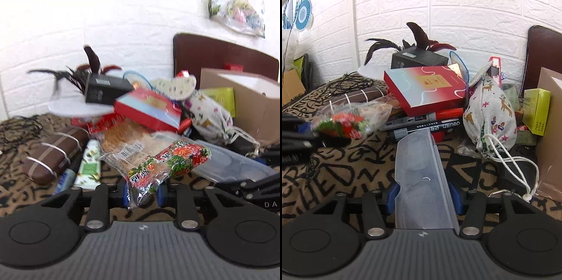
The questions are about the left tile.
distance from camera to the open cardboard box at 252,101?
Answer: About 221 mm from the camera.
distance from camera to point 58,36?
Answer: About 330 mm from the camera.
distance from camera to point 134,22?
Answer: About 394 mm from the camera.
